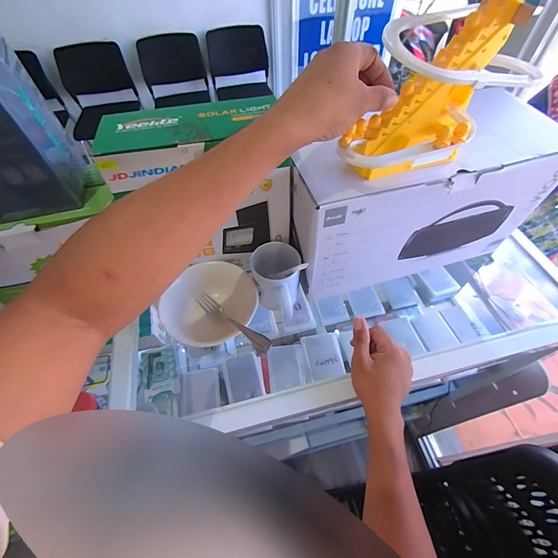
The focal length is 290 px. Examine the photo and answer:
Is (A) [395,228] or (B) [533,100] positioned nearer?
(A) [395,228]

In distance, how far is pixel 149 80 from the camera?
86.09 inches

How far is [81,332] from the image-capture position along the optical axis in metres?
0.227

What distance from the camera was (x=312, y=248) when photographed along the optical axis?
421mm

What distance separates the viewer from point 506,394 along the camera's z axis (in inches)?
29.28

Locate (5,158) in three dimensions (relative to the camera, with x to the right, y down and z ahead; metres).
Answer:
(-0.302, -0.133, 0.320)

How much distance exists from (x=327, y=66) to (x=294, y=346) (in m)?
0.594

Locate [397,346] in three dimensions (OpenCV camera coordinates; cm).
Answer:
(16.4, 9.4, 40.1)

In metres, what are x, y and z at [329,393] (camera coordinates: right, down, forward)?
(0.075, 0.171, 0.433)

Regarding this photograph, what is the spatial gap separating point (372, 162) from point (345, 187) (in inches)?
2.07

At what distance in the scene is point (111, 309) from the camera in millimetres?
238

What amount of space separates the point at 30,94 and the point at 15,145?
7.0 cm

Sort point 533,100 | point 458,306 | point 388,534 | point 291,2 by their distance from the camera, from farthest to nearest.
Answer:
point 291,2 → point 533,100 → point 458,306 → point 388,534

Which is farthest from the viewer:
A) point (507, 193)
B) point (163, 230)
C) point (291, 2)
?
point (291, 2)

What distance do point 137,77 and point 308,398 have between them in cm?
275.6

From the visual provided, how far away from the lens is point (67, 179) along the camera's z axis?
373 millimetres

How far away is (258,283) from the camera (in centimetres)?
47.6

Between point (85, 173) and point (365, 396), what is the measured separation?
50.0 centimetres

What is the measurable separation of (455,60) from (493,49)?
40 millimetres

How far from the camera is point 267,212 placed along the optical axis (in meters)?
0.452

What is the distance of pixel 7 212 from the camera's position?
0.371 m

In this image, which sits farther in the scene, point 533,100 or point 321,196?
point 533,100

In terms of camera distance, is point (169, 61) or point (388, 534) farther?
point (169, 61)
